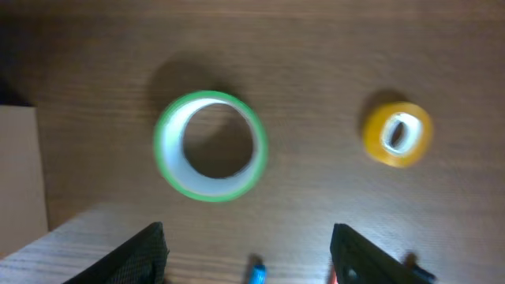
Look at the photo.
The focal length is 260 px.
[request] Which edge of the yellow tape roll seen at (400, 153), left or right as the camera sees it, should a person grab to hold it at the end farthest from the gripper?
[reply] right
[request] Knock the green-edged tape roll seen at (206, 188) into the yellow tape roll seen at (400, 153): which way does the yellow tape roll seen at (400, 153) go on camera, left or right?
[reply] right
